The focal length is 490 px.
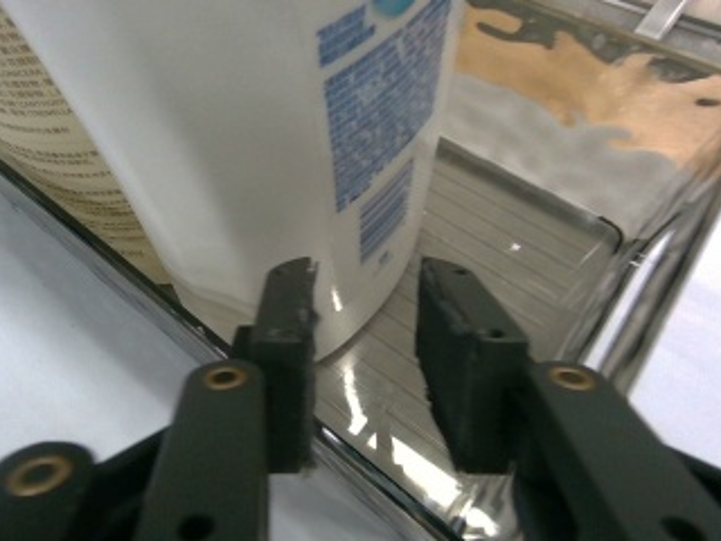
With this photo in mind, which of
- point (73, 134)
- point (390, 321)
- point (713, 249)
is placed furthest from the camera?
point (713, 249)

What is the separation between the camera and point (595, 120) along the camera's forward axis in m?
0.184

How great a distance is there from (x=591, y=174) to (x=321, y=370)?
0.432ft

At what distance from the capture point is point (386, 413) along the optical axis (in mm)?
173

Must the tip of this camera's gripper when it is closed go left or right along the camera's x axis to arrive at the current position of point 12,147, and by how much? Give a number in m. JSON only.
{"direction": "left", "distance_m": 0.090}

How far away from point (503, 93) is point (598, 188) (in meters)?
0.054

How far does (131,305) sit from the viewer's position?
0.189m

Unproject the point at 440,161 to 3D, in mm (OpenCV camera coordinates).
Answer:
(36, -50, 229)

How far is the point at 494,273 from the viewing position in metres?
0.202

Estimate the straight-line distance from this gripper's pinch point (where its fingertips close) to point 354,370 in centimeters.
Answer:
7.3

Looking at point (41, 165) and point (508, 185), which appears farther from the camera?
point (508, 185)

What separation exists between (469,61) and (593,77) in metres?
0.046

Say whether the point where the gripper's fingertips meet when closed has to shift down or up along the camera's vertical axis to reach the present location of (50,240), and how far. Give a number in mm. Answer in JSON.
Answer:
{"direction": "up", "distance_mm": 22}

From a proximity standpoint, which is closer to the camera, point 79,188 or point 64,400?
point 79,188

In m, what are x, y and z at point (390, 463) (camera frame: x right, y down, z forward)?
(0.010, 0.065, 0.165)

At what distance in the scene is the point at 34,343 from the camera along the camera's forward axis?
18.0 cm

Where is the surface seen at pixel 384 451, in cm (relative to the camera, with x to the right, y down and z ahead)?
(0.8, 6.1, 16.6)

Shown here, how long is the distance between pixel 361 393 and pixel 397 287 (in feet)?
0.146

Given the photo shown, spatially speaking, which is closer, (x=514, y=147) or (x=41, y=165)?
(x=41, y=165)

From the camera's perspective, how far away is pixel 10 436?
0.537 ft

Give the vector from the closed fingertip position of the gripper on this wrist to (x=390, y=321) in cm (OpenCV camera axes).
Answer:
(1.1, 1.1, 7.7)

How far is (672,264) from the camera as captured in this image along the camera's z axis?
0.119 meters

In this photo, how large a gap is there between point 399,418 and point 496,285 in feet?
0.219

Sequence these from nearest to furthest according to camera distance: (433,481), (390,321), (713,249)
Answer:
(433,481)
(390,321)
(713,249)

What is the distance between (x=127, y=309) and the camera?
0.188 meters

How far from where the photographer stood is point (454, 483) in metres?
0.162

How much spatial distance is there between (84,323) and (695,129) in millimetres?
228
